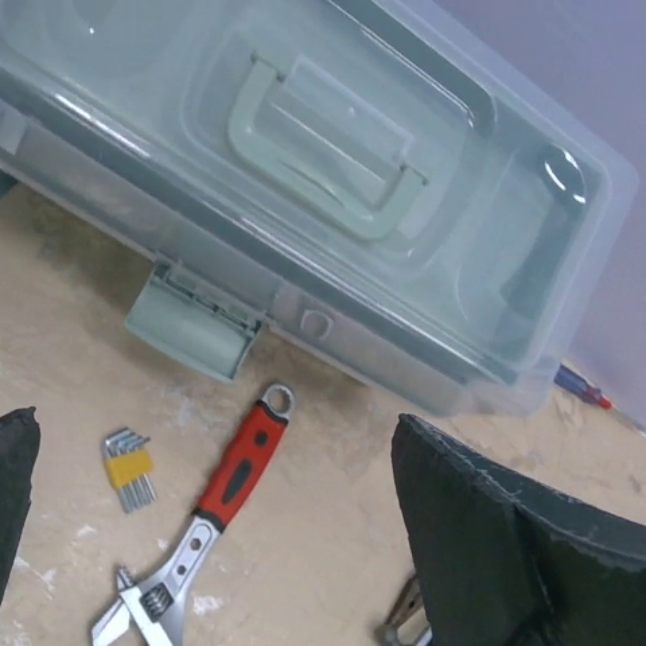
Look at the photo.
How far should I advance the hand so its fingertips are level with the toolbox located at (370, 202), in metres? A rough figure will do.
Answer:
roughly 0.19 metres
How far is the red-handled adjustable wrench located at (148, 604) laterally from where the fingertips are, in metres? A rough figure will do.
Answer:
left: 0.06 metres
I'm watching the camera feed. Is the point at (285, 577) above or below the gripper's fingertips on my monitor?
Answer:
below
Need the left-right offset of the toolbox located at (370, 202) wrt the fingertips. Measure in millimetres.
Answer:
right: 78 millimetres
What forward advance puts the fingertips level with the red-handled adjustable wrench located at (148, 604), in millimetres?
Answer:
roughly 44 millimetres
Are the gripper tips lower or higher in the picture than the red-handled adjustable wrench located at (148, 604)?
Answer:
higher
